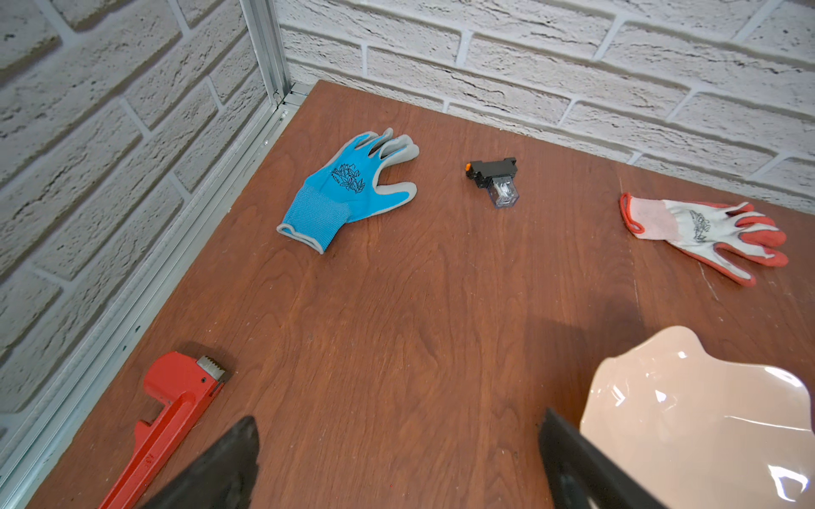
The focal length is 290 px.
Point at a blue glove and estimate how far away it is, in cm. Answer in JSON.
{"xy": [341, 197], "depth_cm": 36.8}
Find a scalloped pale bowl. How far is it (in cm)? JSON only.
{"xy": [703, 425], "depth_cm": 28.1}
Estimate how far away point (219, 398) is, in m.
0.262
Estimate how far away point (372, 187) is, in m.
0.369
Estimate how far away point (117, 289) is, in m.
0.331
